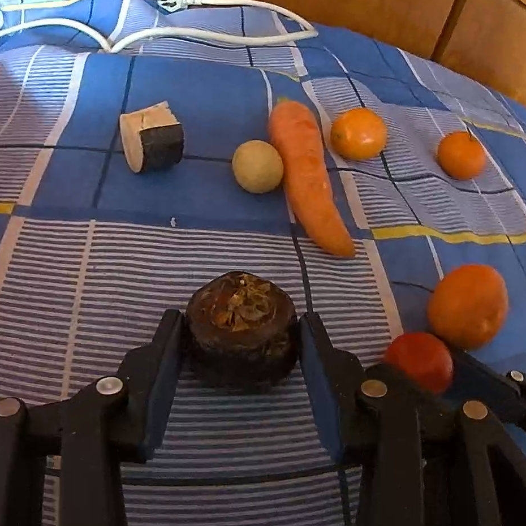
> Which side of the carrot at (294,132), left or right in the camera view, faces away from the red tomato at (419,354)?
left
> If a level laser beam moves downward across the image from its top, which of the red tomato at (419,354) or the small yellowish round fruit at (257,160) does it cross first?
the small yellowish round fruit
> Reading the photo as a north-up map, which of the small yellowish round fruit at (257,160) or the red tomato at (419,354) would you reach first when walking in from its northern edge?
the small yellowish round fruit
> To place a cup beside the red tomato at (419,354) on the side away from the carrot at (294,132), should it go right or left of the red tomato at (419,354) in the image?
right
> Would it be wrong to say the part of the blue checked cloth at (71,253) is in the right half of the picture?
yes
